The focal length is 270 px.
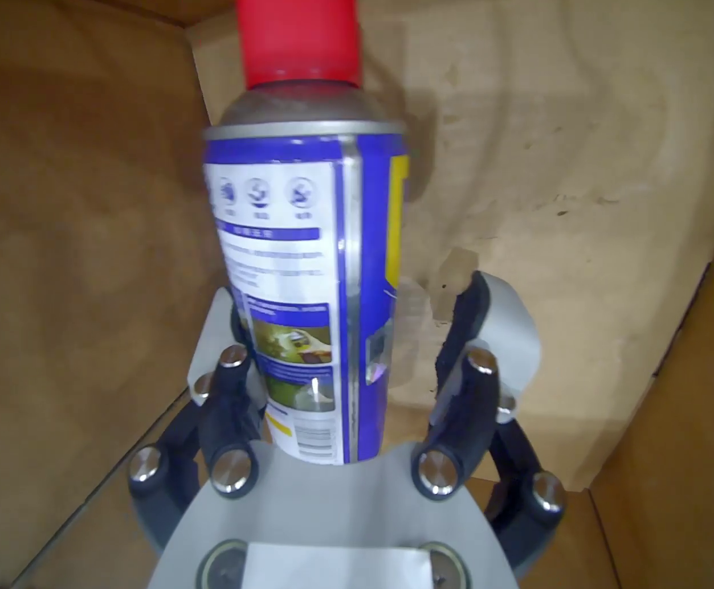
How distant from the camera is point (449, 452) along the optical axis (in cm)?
6.2

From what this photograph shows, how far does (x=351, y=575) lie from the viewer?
0.047 meters

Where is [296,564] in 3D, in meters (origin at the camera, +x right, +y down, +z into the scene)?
(-0.011, 0.050, 0.048)

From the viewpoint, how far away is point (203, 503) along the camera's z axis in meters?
0.055

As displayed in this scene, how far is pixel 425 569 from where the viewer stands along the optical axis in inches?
1.83

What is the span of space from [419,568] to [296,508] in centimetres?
2.5

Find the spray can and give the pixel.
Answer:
(309, 269)

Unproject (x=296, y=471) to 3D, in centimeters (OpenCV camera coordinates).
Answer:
(-1.4, 3.9, 5.9)

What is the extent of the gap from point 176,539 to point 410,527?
0.047 m

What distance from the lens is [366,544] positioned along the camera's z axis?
5.1 centimetres

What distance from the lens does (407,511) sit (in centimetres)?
5.5

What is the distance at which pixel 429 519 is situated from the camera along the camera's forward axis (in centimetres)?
5.4

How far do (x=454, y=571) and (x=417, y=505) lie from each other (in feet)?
0.039

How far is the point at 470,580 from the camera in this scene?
0.047 meters

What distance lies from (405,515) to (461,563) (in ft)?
0.041
